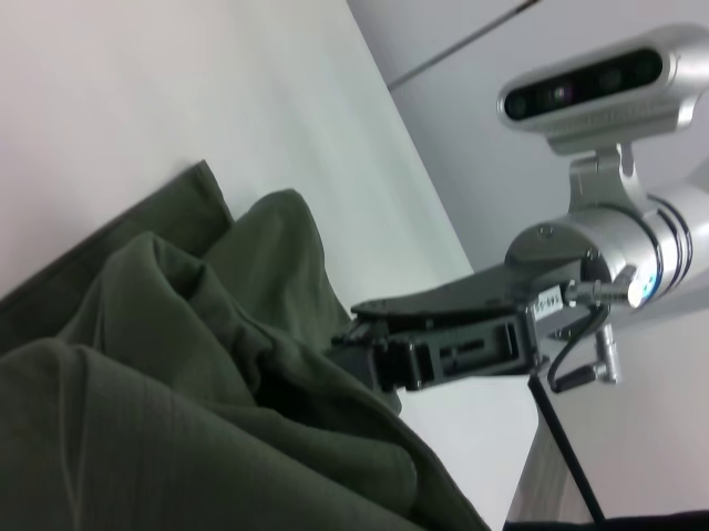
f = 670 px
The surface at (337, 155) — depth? 0.631 m
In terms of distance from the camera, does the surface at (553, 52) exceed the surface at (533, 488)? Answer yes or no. No
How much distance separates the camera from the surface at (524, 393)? 0.804 m
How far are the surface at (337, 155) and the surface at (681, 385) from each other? 2.379 m
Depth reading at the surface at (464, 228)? 0.842 m
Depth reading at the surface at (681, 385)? 2.568 m
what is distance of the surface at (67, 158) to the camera 0.362 m
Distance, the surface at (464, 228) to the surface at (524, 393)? 0.212 m
